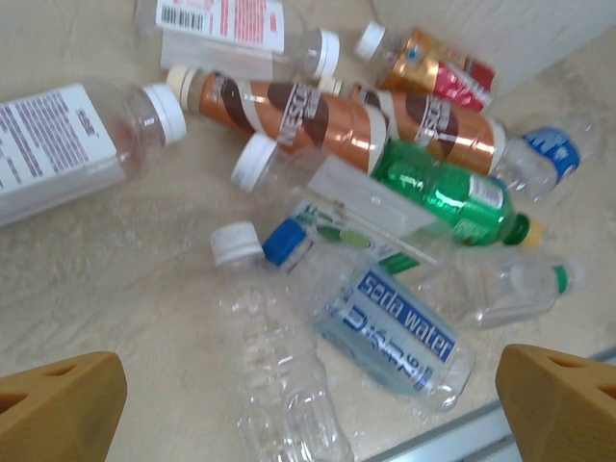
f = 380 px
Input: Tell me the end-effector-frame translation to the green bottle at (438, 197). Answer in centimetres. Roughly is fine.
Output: You'd move 10 centimetres to the right, 3 centimetres down and 20 centimetres forward.
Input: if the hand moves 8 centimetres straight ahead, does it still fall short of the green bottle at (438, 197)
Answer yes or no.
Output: Yes.
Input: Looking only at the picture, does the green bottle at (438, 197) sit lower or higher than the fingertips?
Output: The green bottle at (438, 197) is higher in the picture.
